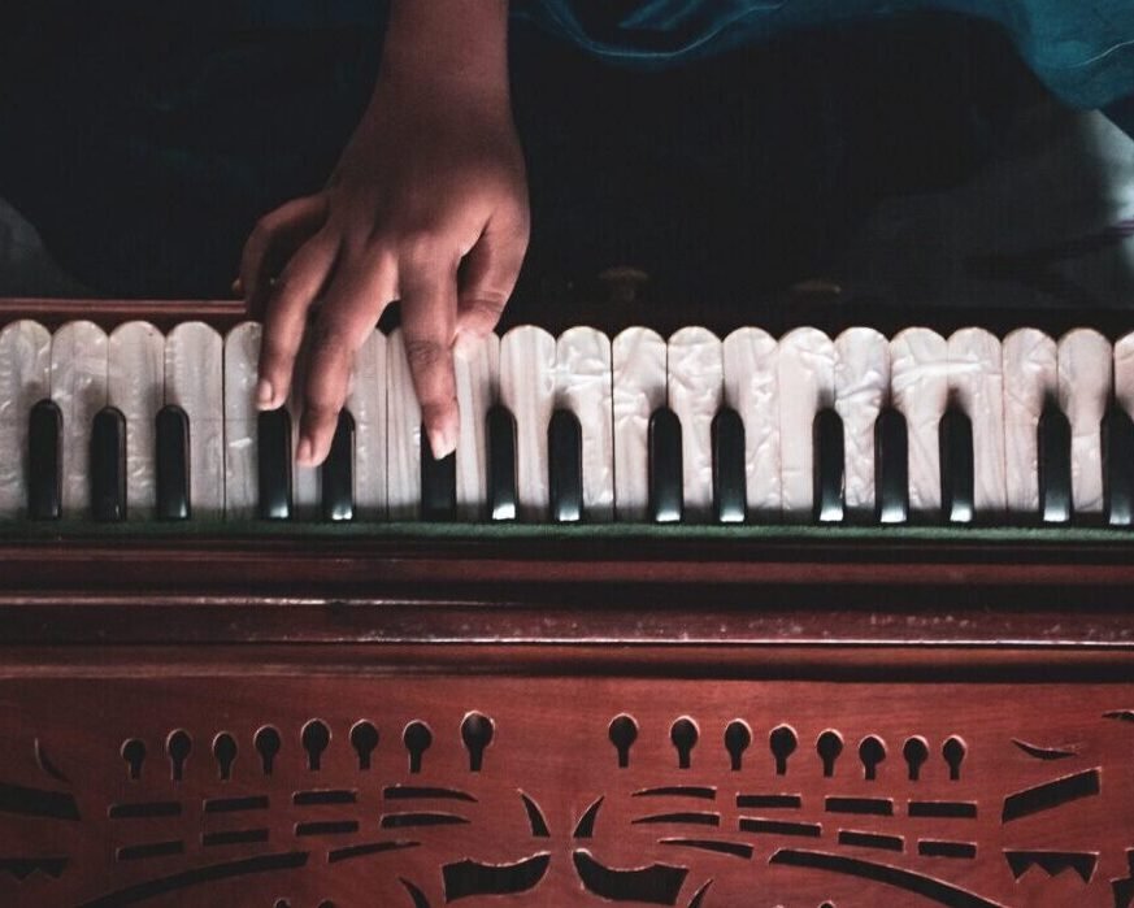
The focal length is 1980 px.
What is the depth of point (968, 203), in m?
0.905
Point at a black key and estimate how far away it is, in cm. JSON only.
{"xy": [1054, 465], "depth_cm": 74.6}
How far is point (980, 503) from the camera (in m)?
0.750
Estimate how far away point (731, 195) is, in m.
0.863
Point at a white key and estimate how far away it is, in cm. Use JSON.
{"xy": [138, 408], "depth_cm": 73.9}
